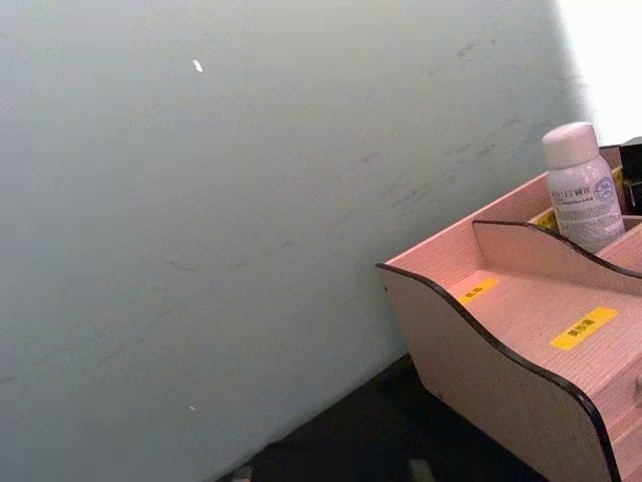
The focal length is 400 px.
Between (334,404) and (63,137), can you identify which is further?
(334,404)

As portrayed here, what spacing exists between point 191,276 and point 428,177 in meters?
0.31

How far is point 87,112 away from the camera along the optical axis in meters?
0.37

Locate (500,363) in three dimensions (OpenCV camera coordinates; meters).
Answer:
(0.138, 0.099, 0.305)

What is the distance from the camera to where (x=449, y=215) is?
0.53 meters

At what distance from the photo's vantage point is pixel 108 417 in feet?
1.35

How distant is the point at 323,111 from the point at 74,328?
0.34 metres

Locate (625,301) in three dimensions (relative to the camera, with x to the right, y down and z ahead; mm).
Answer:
(262, 58, 339)

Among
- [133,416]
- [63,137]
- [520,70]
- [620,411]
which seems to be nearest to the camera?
[620,411]

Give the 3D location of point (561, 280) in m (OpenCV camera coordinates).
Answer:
(0.240, 0.046, 0.394)

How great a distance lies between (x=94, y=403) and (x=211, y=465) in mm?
152

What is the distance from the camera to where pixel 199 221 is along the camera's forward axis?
0.41 metres

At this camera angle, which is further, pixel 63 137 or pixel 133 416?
pixel 133 416

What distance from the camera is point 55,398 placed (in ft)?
1.29

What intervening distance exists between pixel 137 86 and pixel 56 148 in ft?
0.31

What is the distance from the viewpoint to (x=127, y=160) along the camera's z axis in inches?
15.14

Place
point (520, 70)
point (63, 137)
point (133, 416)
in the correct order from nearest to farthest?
point (63, 137) → point (133, 416) → point (520, 70)

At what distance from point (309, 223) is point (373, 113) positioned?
5.92 inches

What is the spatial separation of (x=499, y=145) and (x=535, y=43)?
149mm

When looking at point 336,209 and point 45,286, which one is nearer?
point 45,286

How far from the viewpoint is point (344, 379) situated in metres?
0.50

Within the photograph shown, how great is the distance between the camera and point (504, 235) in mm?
428

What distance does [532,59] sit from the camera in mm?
540
